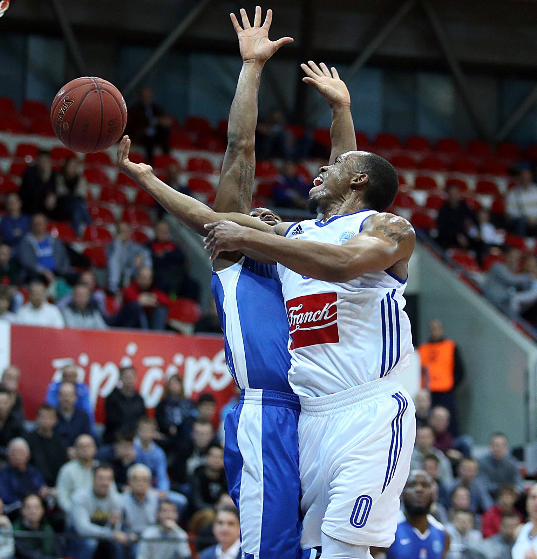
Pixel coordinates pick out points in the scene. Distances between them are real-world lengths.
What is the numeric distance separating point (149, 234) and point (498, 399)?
5.17m

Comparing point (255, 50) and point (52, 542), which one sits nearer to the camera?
point (255, 50)

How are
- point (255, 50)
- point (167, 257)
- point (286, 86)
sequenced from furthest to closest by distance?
point (286, 86) → point (167, 257) → point (255, 50)

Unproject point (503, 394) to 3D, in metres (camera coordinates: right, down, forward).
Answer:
(2.96, 1.46, 14.12)

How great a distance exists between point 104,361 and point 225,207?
6928mm

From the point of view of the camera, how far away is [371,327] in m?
4.65

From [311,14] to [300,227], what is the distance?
14802 millimetres

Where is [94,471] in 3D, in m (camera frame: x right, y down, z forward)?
(-1.52, 1.68, 9.75)

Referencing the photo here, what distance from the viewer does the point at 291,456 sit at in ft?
15.4

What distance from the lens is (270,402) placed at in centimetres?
486

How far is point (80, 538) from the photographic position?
921cm

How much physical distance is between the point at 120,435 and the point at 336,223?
20.6 ft

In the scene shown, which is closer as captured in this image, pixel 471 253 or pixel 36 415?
pixel 36 415

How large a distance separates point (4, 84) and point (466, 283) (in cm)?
920

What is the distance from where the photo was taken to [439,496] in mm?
11090

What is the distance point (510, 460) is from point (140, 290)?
4.72 meters

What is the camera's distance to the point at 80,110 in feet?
17.2

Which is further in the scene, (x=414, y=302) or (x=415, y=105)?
(x=415, y=105)

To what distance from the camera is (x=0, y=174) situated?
1520 cm

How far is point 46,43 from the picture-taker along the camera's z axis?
1988cm

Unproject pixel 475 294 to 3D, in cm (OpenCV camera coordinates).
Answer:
(277, 20, 1497)

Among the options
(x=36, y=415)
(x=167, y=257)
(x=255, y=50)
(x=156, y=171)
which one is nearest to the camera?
(x=255, y=50)

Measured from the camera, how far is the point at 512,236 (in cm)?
1768
